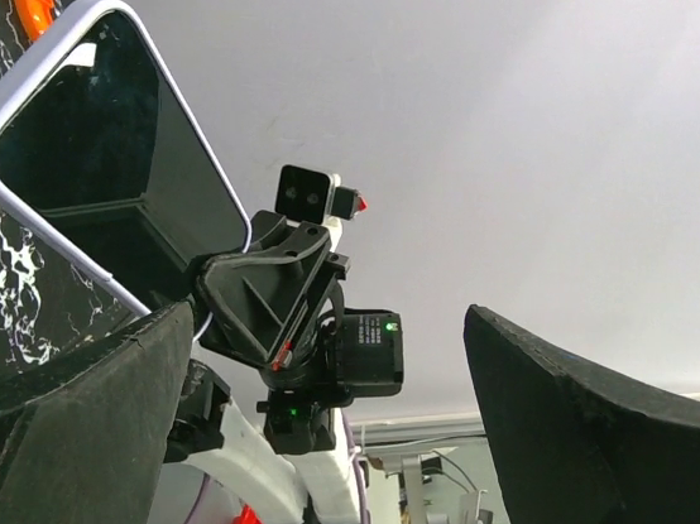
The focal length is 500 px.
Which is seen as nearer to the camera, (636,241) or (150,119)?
(150,119)

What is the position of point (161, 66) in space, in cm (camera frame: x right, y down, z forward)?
(-6.8, -7.0, 17.4)

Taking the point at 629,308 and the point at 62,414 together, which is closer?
the point at 62,414

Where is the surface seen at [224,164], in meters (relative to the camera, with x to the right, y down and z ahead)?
(-0.170, -0.131, 0.660)

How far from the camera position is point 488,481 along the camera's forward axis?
2.847ft

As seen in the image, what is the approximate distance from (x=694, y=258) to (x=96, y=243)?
739mm

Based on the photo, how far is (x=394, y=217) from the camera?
2.207ft

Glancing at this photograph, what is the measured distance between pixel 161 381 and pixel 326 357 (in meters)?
0.27

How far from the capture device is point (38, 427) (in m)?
0.07

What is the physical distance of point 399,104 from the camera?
612 mm

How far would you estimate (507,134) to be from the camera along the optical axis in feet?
2.02

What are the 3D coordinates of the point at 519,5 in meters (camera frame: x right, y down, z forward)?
(0.192, -0.290, 0.558)

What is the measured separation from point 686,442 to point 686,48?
66.0 cm

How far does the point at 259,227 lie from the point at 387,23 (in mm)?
375

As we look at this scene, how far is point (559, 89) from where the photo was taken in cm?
58.9

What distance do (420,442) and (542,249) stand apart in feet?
1.15

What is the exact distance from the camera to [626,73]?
22.70 inches

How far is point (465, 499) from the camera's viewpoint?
0.78m

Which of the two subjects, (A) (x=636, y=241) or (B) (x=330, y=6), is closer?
(B) (x=330, y=6)

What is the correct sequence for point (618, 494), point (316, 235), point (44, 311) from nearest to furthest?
point (618, 494), point (316, 235), point (44, 311)

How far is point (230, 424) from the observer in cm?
47.9

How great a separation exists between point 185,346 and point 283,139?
1.754ft

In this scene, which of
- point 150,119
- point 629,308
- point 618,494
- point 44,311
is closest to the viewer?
point 618,494
